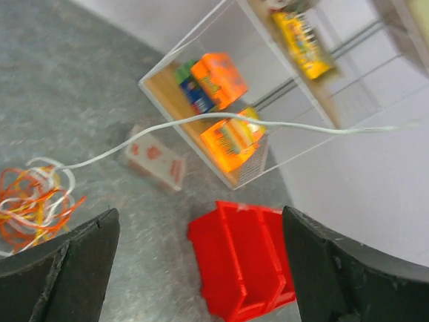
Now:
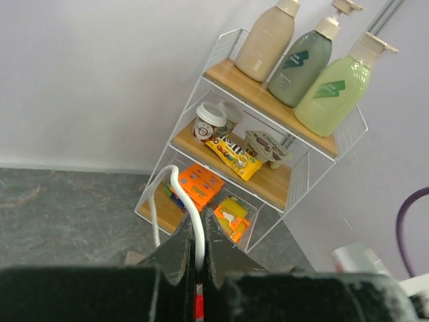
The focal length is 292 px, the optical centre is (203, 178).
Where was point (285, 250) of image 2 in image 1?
[276, 187]
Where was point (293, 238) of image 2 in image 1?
[281, 178]
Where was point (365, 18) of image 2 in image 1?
out of view
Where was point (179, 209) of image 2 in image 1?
[188, 103]
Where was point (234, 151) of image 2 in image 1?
[306, 38]
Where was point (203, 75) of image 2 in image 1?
out of view
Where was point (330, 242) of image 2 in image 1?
[320, 190]
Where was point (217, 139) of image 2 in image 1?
[290, 15]
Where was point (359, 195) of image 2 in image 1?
[368, 149]
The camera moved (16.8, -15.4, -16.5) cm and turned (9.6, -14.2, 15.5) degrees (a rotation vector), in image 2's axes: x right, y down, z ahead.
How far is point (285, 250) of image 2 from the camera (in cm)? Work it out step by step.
In image 1: (276, 187)
Lens distortion: small
Without the rotation = (276, 187) rotated by (-9.6, 14.2, -15.5) degrees = (368, 207)
Shift in x = 368 - 285 = 83 px
Pixels from centre = 368 - 203 = 165 px
Depth = (focal length × move right - pixels from centre × move ahead) / shift = (292 × 16.8 - 165 × (-16.5)) / 83 = (4905.6 - (-2722.5)) / 83 = 7628.1 / 83 = 91.9 cm
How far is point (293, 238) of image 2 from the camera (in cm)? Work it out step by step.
In image 1: (281, 178)
Lens distortion: small
Without the rotation = (281, 178) rotated by (-9.6, 14.2, -15.5) degrees = (370, 196)
Shift in x = 370 - 293 = 77 px
Pixels from centre = 370 - 203 = 167 px
Depth = (focal length × move right - pixels from centre × move ahead) / shift = (292 × 16.8 - 167 × (-16.5)) / 77 = (4905.6 - (-2755.5)) / 77 = 7661.1 / 77 = 99.5 cm
